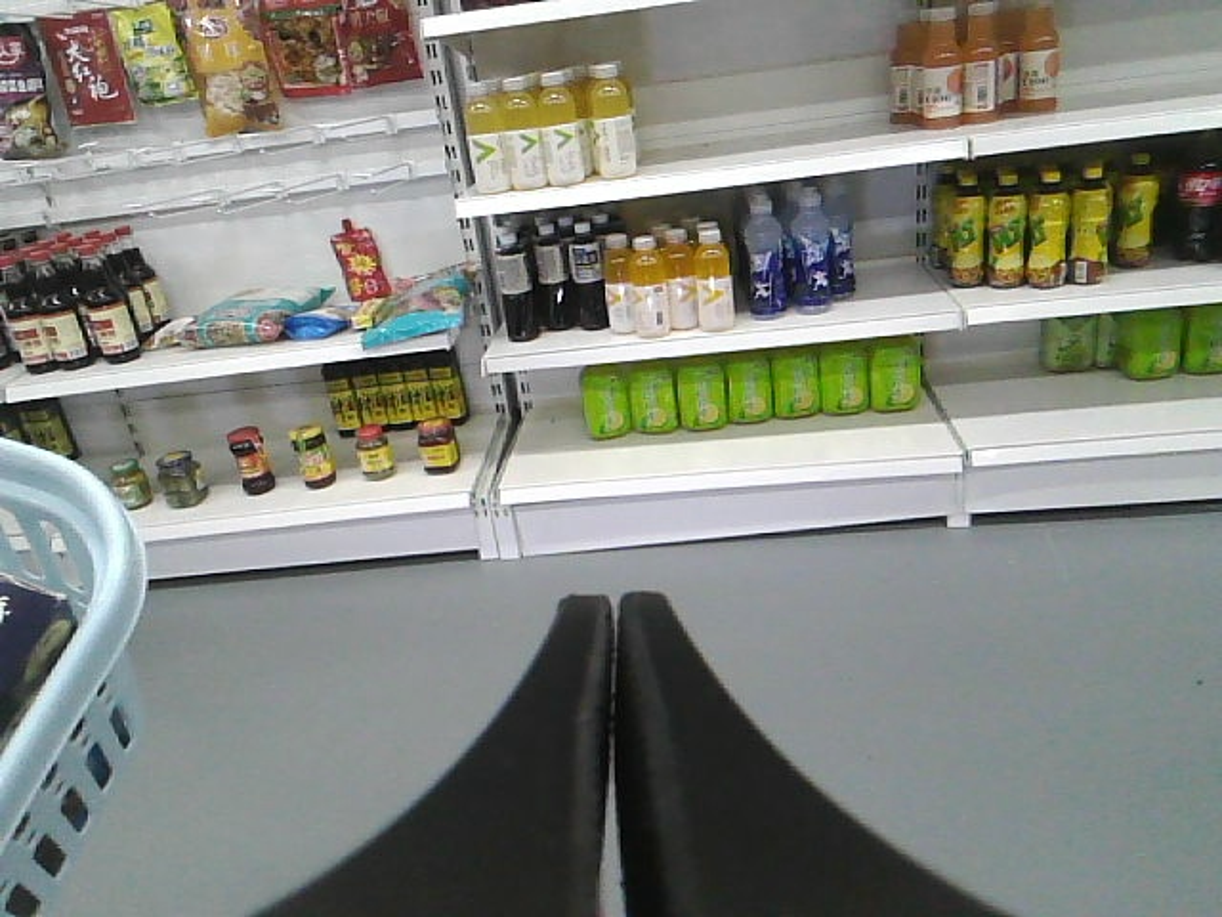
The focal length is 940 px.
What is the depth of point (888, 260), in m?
1.99
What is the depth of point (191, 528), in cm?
191.5
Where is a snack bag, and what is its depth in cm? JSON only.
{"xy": [155, 62], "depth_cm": 188.6}
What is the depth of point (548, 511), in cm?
186.1
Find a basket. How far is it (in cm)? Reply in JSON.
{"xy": [69, 543], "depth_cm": 32.5}
